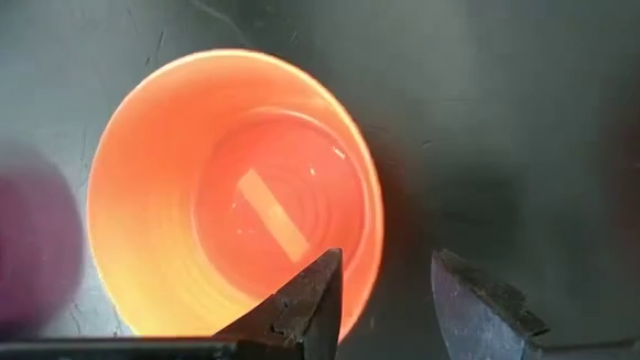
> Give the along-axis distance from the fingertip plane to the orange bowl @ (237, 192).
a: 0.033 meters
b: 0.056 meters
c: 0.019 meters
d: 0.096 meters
b
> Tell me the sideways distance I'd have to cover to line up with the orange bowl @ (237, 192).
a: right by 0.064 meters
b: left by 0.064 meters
b
